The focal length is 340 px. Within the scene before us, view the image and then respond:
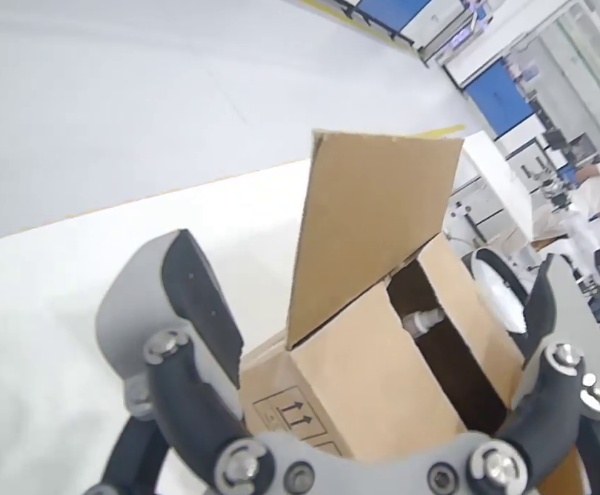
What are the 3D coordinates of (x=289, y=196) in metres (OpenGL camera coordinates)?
(-0.015, 0.076, -0.520)

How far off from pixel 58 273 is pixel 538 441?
33.8cm

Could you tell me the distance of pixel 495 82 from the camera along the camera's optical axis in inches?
201.33

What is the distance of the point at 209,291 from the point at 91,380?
0.23m

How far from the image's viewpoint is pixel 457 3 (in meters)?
4.16

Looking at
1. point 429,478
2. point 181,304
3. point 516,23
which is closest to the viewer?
point 429,478

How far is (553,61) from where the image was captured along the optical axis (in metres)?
4.72

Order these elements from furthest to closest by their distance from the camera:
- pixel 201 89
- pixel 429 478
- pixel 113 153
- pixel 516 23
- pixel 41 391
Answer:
pixel 516 23
pixel 201 89
pixel 113 153
pixel 41 391
pixel 429 478

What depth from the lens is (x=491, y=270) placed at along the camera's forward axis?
6.347ft

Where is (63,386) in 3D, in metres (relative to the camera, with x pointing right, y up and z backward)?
(-0.165, -0.097, -0.268)

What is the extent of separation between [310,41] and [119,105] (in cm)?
184.7

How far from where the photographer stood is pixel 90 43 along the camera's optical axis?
49.92 inches

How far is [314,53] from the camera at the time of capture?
2.52 m

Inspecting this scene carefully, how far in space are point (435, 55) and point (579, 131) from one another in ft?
9.08

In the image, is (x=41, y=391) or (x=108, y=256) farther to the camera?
(x=108, y=256)

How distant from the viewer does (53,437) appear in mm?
252

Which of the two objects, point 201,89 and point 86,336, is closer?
point 86,336

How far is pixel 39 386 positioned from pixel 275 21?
2657 mm

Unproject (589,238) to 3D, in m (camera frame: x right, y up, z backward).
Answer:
(1.276, 0.038, -1.291)

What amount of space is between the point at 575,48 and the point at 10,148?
6.78 m

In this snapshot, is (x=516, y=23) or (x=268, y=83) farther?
(x=516, y=23)

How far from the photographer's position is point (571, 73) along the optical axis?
4629 mm

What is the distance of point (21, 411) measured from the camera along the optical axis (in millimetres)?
250
